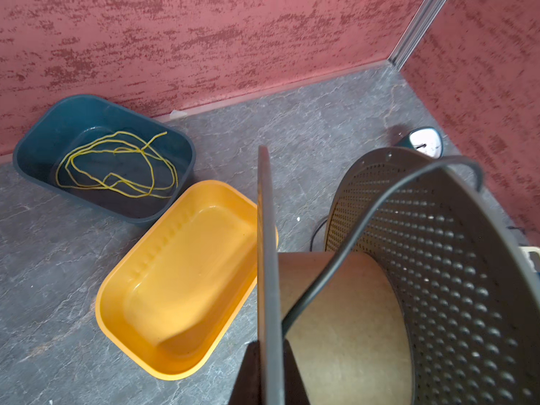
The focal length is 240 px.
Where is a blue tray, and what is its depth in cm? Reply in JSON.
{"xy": [35, 150], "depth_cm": 38.3}
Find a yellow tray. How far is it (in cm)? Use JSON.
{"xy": [186, 277], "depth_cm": 38.9}
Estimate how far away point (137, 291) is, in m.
0.371
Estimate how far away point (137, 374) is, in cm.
34.0
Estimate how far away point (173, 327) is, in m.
0.363
